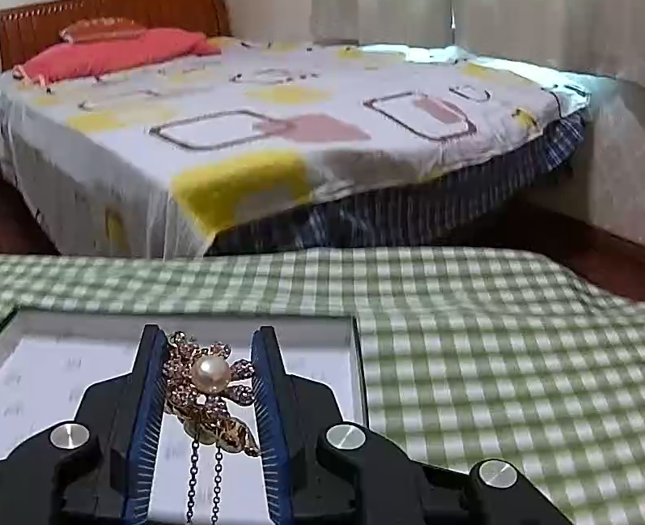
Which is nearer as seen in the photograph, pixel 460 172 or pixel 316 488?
pixel 316 488

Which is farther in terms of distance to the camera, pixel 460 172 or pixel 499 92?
pixel 499 92

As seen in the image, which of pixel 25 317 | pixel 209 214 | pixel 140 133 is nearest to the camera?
pixel 25 317

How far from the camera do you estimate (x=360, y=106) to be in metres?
1.07

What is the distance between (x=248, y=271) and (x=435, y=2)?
5.075 ft

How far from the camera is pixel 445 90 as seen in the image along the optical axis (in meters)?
1.27

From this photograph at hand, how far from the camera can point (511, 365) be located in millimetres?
423

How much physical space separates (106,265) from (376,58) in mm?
1507

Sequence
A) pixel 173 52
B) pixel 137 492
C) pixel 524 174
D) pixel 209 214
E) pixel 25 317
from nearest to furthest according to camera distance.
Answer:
pixel 137 492 < pixel 25 317 < pixel 209 214 < pixel 524 174 < pixel 173 52

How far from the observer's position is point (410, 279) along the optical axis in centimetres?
58.1

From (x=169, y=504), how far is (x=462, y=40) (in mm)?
1813

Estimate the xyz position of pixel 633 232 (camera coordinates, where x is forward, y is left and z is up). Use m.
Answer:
(1.491, -1.096, 0.072)

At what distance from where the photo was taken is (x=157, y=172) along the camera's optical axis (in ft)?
2.19

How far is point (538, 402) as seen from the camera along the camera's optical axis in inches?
15.06

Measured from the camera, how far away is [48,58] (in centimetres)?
186.6

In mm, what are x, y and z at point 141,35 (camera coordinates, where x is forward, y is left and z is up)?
(2062, 820, 1071)

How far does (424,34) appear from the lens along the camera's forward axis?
1.74 meters

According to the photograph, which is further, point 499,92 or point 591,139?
point 591,139

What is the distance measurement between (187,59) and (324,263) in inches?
70.89

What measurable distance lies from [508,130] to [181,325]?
1030 millimetres

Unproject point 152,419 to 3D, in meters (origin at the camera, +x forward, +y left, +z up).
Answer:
(0.087, 0.031, -0.030)

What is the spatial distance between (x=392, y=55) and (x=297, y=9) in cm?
77.2

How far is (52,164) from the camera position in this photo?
1.06 metres
